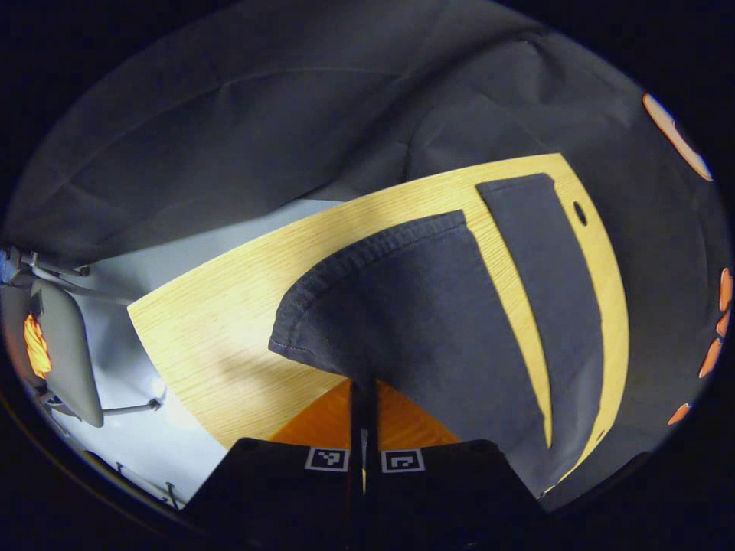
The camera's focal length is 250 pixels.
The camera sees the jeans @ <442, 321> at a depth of 7.0 inches.
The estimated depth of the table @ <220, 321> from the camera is 5.0 inches.
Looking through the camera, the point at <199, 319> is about 4.8 inches away.
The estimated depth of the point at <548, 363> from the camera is 8.8 inches.
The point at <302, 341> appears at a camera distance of 5.4 inches.
